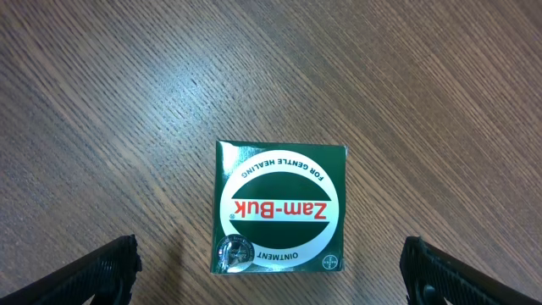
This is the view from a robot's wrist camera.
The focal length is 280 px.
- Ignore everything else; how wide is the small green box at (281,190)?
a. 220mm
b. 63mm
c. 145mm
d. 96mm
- b.
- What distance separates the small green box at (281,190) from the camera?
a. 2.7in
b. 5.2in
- b.
